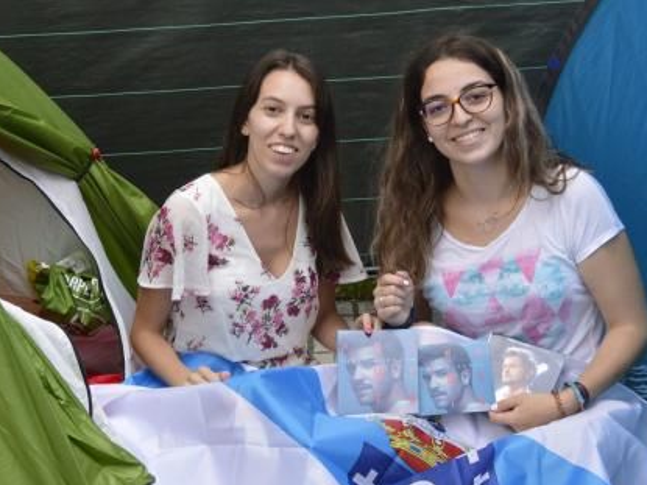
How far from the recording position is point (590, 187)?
3256 mm

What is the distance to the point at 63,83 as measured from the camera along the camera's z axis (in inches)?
197

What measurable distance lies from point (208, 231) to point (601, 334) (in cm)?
92

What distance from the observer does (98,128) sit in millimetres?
5064

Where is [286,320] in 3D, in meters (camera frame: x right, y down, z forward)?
(-0.09, 0.19, 3.53)

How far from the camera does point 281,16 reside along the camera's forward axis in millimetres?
4989

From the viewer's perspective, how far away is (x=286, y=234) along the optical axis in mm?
3577

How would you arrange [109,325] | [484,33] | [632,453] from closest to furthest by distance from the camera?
[632,453] < [109,325] < [484,33]

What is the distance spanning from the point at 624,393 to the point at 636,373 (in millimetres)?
655

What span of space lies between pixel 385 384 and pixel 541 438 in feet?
1.31

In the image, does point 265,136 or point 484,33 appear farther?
point 484,33

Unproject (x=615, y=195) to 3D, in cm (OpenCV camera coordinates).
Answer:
(81, -13, 422)

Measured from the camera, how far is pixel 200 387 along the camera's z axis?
125 inches

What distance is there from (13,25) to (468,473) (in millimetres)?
2686

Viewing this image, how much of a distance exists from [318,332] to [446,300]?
0.48 metres

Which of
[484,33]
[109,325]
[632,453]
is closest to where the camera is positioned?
[632,453]

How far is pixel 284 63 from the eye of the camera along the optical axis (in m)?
3.46

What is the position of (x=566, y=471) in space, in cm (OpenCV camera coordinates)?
(47, 45, 293)

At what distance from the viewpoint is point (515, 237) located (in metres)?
3.26

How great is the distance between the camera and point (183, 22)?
4979mm

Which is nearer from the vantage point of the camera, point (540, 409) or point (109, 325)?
point (540, 409)

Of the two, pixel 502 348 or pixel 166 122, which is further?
pixel 166 122

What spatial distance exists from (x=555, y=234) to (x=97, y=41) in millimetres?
2267
